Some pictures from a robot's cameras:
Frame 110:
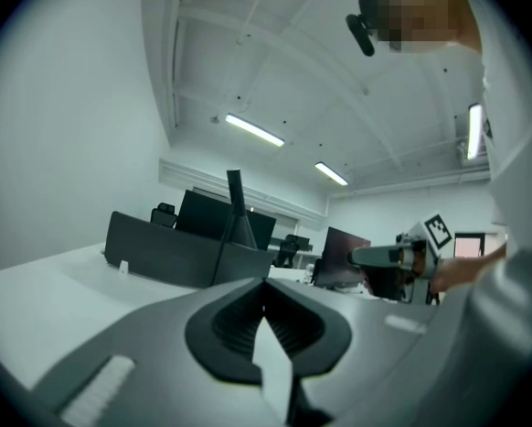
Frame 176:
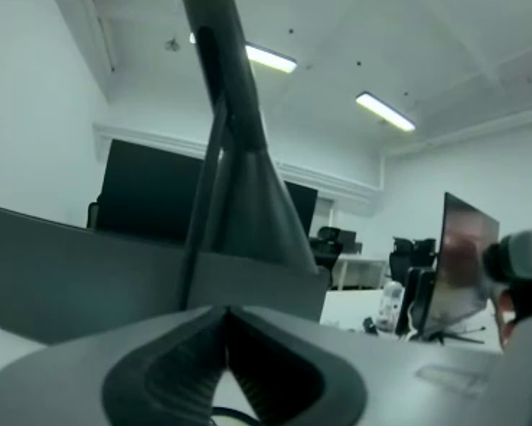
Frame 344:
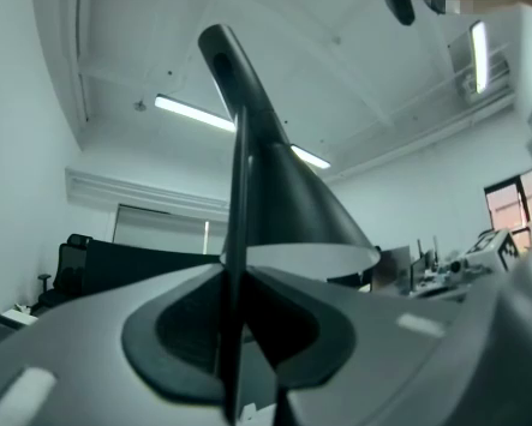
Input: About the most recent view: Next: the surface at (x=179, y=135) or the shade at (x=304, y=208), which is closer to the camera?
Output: The nearer one is the shade at (x=304, y=208).
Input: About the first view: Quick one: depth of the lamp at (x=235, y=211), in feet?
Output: I'd say 1.5 ft.
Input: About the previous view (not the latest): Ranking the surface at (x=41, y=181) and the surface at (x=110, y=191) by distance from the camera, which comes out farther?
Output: It's the surface at (x=41, y=181).
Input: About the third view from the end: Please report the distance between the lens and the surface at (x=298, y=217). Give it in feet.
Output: Approximately 15.1 ft.
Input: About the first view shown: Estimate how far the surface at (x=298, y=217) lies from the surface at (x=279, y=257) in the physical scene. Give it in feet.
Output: 6.1 ft or so.
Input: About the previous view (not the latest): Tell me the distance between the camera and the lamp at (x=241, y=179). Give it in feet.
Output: Roughly 0.6 ft from the viewpoint.
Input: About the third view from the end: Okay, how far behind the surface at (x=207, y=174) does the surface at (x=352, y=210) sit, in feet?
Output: Something like 3.1 ft.
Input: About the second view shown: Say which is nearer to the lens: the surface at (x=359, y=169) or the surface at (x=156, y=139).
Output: The surface at (x=156, y=139) sits closer.
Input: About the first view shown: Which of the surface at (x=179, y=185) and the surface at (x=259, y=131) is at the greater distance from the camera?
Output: The more distant is the surface at (x=179, y=185).
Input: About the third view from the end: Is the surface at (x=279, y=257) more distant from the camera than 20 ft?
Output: no
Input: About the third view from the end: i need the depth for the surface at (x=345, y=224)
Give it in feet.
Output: Approximately 13.7 ft.
